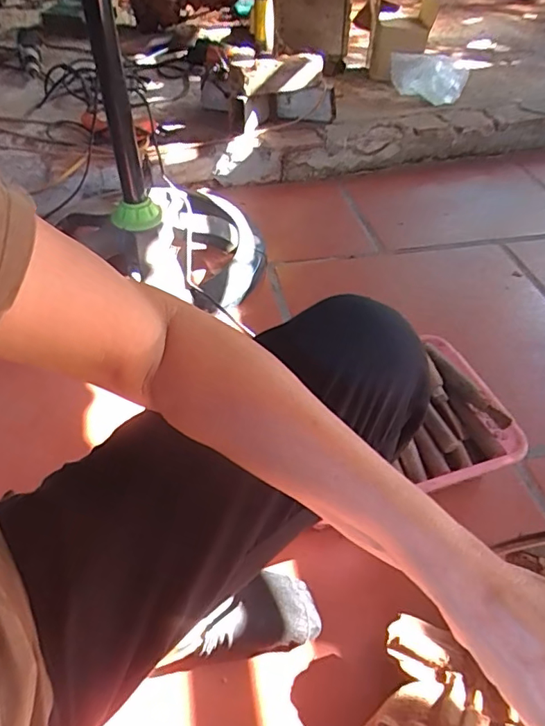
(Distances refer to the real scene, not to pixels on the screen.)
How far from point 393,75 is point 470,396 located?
124.0 centimetres

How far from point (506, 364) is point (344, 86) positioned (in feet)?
3.96

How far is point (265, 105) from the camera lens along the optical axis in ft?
4.44

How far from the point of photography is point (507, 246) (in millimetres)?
1086

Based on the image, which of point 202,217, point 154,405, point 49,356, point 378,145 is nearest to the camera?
point 49,356

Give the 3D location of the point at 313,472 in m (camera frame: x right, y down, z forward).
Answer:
(0.021, 0.058, 0.266)

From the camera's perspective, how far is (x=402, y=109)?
4.698ft

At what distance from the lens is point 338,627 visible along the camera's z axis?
584 mm

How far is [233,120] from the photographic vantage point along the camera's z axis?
128.6cm

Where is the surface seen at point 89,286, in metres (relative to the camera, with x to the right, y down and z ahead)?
(-0.091, -0.038, 0.253)

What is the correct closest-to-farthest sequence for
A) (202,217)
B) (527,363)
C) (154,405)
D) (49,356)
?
(49,356)
(154,405)
(527,363)
(202,217)

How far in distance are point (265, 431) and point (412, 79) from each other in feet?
5.25

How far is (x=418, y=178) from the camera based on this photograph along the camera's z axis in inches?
52.38

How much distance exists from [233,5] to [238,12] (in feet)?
0.17

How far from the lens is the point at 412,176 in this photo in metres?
1.33

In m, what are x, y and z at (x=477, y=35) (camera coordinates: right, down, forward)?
(0.825, -1.319, 2.048)

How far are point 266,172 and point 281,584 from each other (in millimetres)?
1011

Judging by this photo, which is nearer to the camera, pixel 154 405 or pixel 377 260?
pixel 154 405

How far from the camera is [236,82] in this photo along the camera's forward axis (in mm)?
1250

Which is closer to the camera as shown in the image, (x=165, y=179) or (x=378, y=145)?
(x=165, y=179)

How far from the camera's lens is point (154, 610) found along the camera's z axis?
1.104ft

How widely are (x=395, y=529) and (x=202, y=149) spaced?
1171 millimetres

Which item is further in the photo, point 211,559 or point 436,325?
point 436,325
